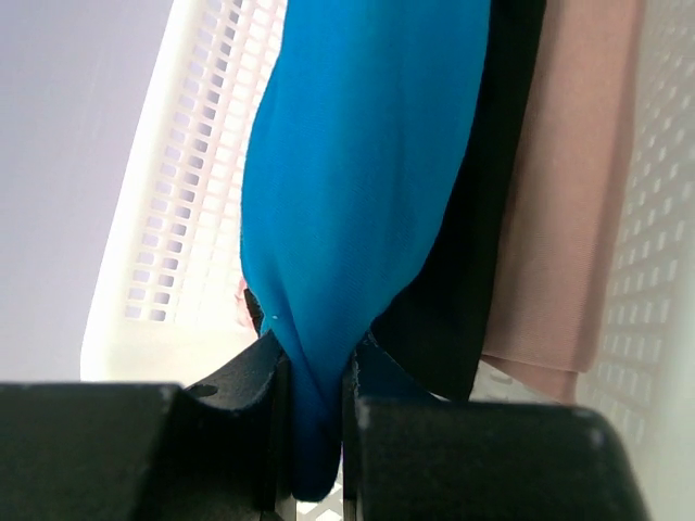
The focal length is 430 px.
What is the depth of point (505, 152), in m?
0.18
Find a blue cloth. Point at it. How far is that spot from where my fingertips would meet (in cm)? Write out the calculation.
Where the fingertips would meet: pixel (328, 313), depth ~ 14.9 cm
Blue cloth: pixel (363, 122), depth ~ 9.5 cm
Forward = object depth - fingertip depth = 9.5 - 14.9 = -5.4 cm
Right of the fingertips ~ 1.0 cm
Down from the fingertips ~ -4.9 cm
Straight-line distance = sqrt(forward**2 + right**2 + down**2) = sqrt((-5.4)**2 + 1.0**2 + (-4.9)**2) = 7.4 cm
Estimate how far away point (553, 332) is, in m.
0.17
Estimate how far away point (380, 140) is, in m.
0.10
